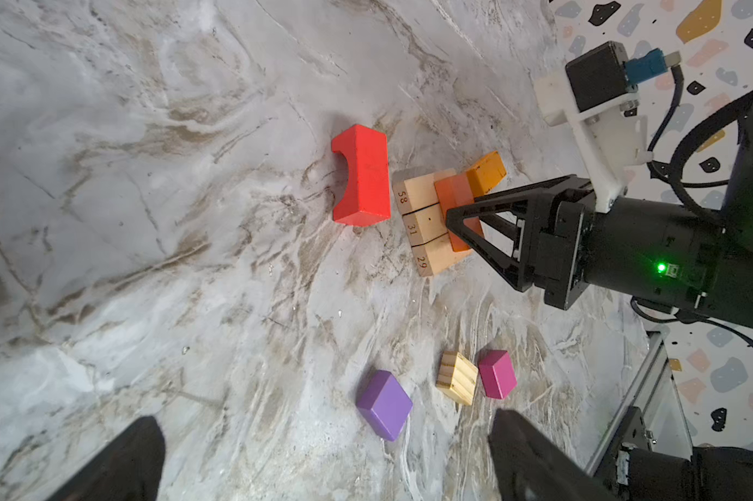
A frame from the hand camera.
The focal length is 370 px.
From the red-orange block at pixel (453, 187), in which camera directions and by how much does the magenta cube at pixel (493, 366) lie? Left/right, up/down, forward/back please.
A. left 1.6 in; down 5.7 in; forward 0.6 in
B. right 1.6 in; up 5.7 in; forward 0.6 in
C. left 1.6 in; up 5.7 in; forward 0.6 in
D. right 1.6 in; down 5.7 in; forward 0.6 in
D
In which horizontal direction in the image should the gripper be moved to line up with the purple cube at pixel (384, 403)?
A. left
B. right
B
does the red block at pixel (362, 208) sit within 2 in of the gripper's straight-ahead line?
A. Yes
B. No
A
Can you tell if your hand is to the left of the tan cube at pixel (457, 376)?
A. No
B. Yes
B
